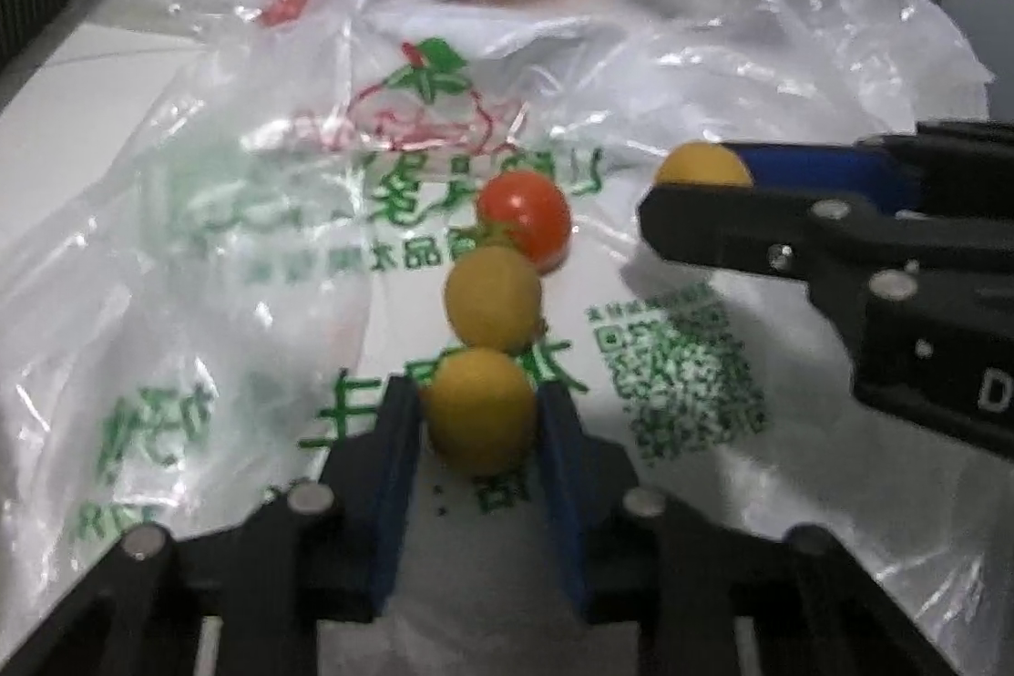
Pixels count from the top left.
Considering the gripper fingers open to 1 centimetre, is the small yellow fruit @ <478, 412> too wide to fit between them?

yes

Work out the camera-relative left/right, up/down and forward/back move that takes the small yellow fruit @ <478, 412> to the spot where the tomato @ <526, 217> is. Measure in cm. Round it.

1 centimetre right, 4 centimetres up and 4 centimetres forward

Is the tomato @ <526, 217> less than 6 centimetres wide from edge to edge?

yes

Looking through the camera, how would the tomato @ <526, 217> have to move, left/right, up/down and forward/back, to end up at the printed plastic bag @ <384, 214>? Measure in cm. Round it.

4 centimetres left, 0 centimetres up and 3 centimetres forward

